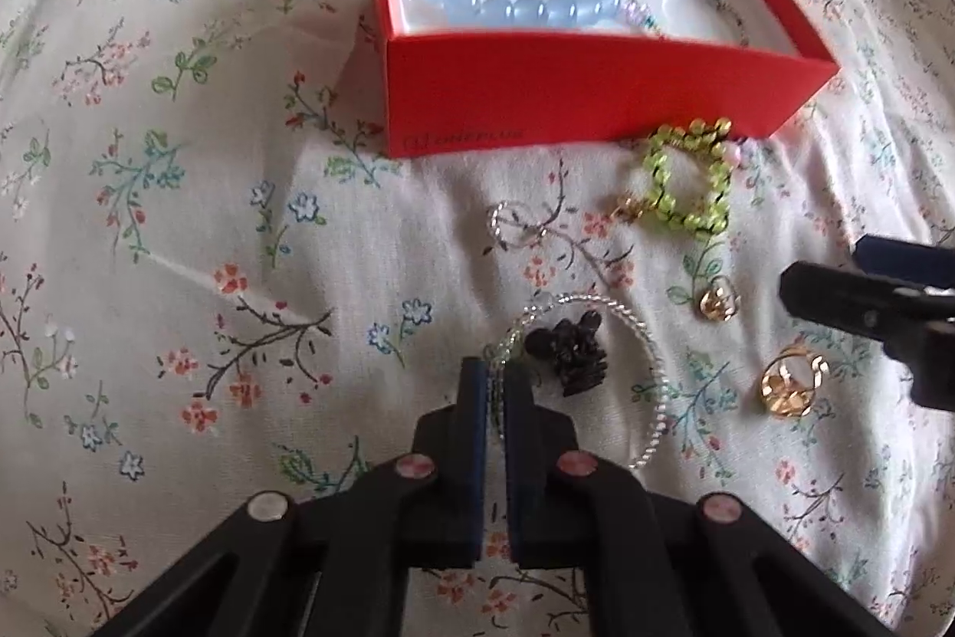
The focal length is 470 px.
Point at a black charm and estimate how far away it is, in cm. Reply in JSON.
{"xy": [573, 348], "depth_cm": 14.1}
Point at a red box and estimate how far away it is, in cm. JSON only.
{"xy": [467, 89], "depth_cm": 13.0}
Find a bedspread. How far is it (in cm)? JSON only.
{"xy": [177, 286], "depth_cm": 12.6}
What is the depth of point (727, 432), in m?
0.15
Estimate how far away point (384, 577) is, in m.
0.05
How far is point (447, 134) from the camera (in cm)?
15.0
